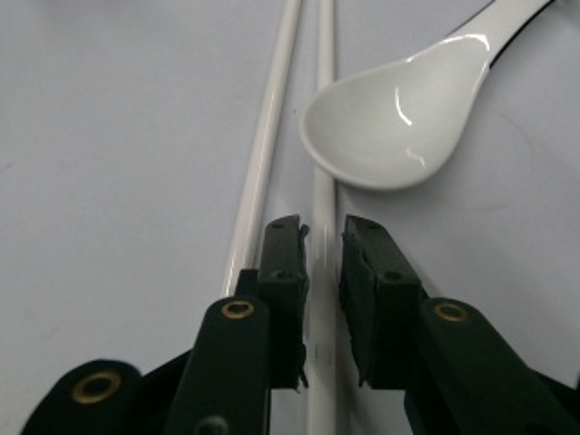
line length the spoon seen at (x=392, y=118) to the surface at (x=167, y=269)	8.6 centimetres.
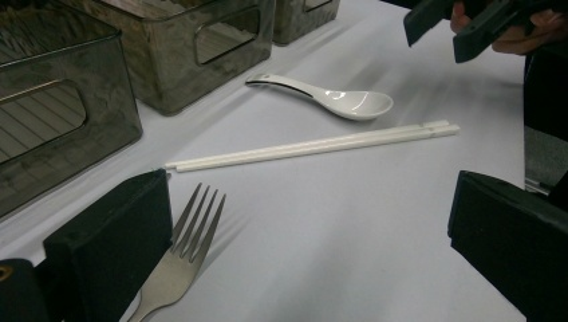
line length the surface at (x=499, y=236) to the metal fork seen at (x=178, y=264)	14.1 centimetres.
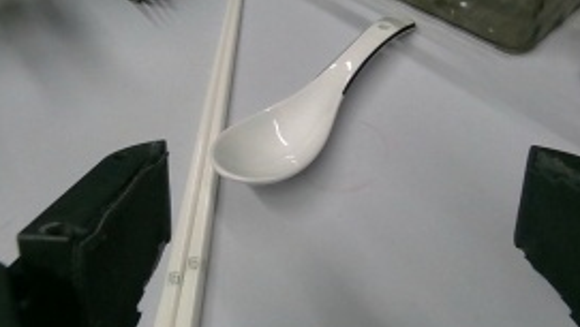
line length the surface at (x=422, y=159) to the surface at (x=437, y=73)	5.2 centimetres.
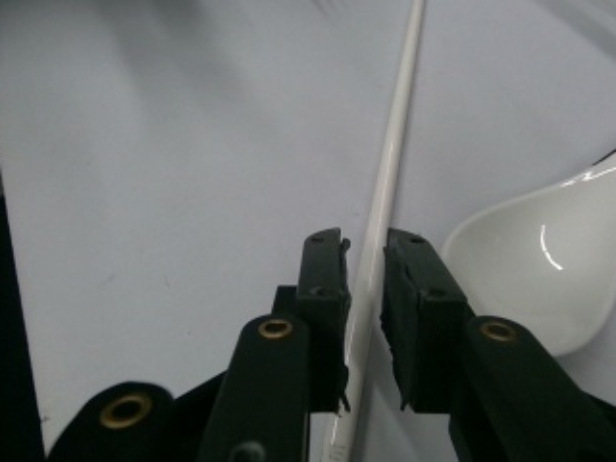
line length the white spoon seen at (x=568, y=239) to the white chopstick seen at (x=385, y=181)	5.9 centimetres.
